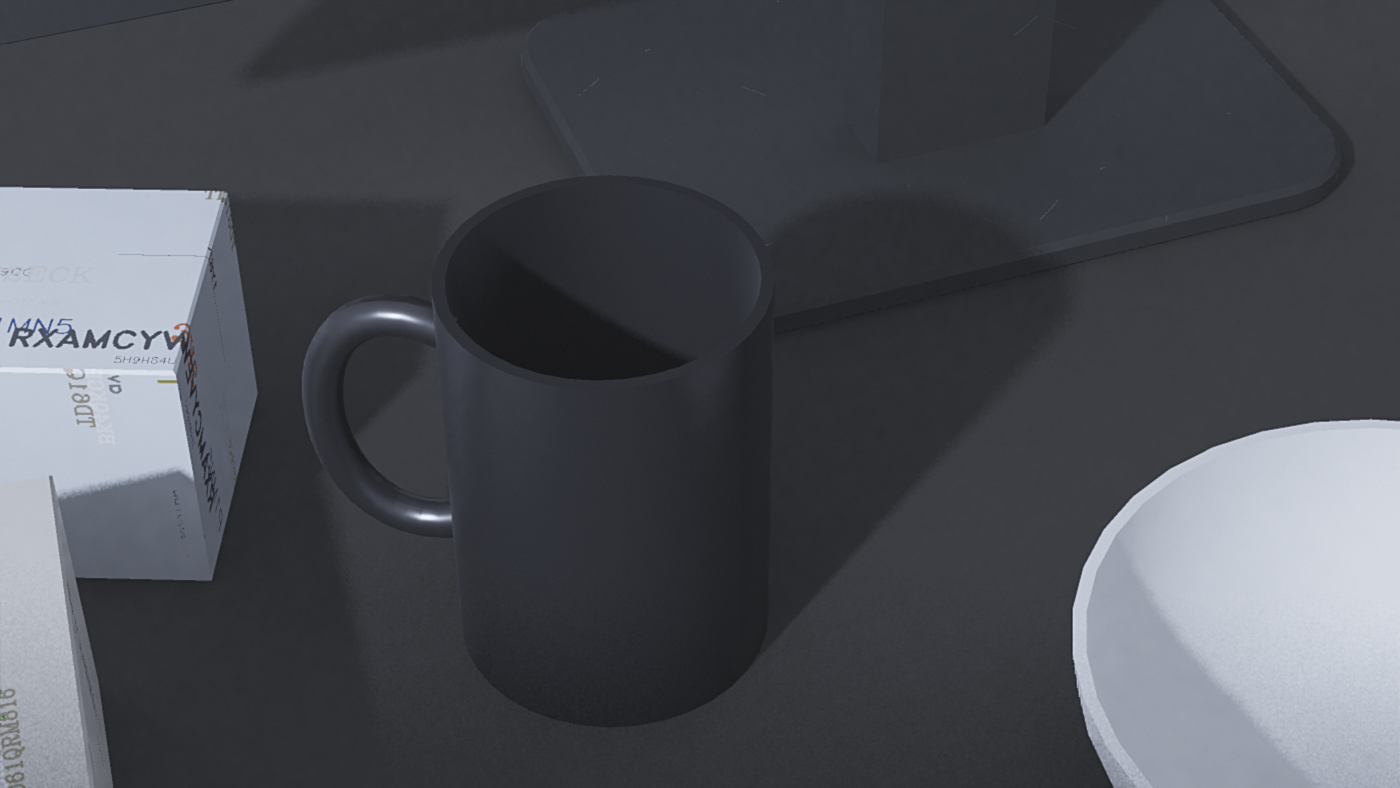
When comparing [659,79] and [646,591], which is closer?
[646,591]

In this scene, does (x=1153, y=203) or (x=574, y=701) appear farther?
(x=1153, y=203)

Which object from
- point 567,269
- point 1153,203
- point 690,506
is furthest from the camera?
point 1153,203

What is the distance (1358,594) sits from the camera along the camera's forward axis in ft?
2.147

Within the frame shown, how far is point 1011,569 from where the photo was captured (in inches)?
27.02

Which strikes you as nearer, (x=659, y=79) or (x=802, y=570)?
(x=802, y=570)

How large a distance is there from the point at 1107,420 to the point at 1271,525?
0.087m

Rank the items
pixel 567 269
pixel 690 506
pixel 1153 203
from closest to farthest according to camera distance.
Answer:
pixel 690 506 → pixel 567 269 → pixel 1153 203

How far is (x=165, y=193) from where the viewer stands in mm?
691

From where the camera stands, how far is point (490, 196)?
80.7 cm

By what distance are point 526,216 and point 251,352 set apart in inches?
5.96

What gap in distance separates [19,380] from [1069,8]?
1.246ft

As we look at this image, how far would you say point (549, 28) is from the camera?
2.814 feet

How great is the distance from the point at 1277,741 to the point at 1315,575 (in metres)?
0.044

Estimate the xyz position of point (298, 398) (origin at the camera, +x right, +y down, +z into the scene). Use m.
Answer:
(-0.110, 0.001, 0.738)

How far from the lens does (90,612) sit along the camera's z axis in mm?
676

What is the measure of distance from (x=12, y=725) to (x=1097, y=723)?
22.7cm

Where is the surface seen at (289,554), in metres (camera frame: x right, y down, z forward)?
(-0.106, 0.041, 0.692)

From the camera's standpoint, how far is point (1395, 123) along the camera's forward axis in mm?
833

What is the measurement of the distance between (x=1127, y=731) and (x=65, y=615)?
0.238m

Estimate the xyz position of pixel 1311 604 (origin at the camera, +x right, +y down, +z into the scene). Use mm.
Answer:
(149, 51, 654)

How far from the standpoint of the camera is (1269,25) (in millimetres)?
875

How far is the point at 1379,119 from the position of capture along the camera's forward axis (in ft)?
2.740
